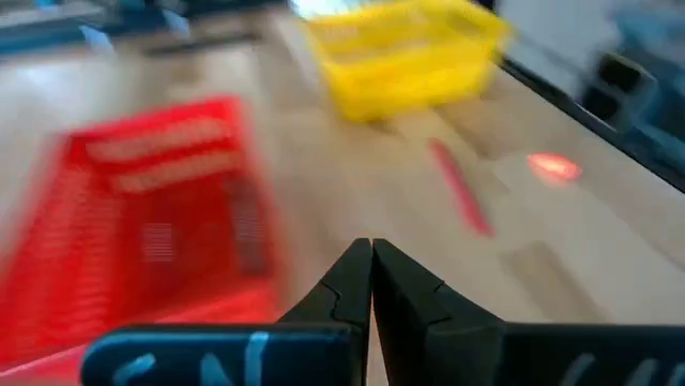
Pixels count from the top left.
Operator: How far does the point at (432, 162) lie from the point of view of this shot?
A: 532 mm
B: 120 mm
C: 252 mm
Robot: C
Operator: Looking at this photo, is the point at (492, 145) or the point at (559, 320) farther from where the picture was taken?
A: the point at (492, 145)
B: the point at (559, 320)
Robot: A
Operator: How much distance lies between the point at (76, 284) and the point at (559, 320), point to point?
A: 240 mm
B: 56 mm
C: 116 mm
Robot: A
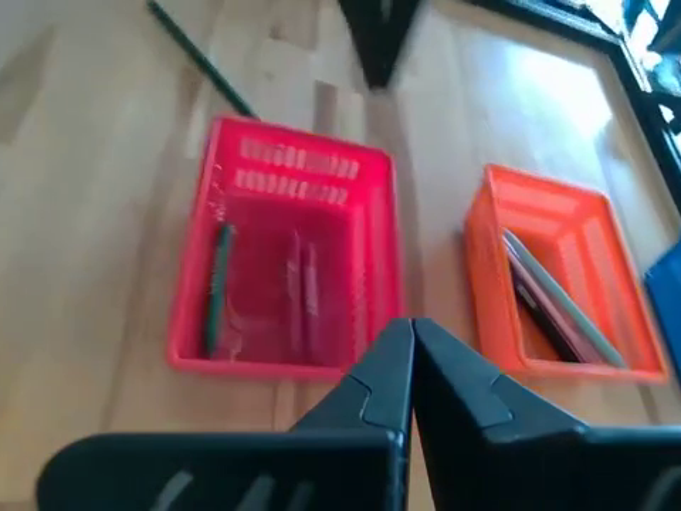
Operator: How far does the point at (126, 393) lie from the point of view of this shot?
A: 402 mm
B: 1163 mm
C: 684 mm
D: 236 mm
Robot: D
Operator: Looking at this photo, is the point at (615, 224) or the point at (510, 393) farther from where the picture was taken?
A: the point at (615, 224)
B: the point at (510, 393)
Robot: A
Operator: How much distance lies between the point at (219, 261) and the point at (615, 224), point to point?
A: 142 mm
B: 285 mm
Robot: B
